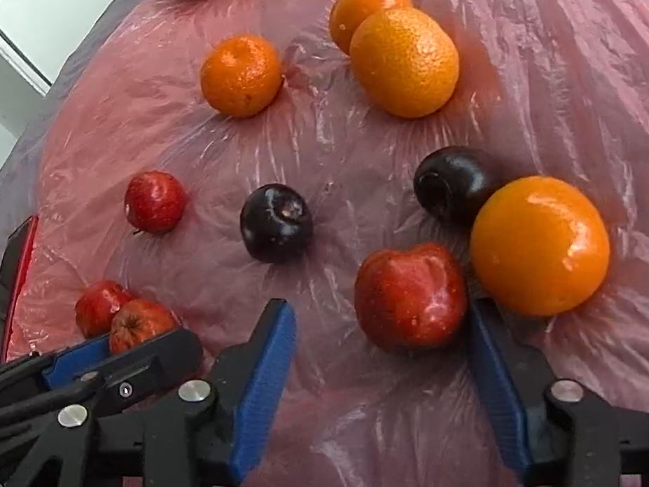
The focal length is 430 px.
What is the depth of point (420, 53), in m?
0.147
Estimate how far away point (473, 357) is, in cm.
10.3
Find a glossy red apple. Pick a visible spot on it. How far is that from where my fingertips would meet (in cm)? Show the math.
Where the fingertips would meet: at (383, 315), depth ≈ 12.9 cm
Glossy red apple: at (412, 298), depth ≈ 10.4 cm
Forward = object depth − fingertip depth = 10.4 − 12.9 = -2.5 cm
Right of the fingertips ≈ 0.7 cm
Down from the fingertips ≈ -1.2 cm
Straight-line distance = √(forward² + right² + down²) = √((-2.5)² + 0.7² + (-1.2)²) = 2.9 cm
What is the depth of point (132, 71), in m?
0.289
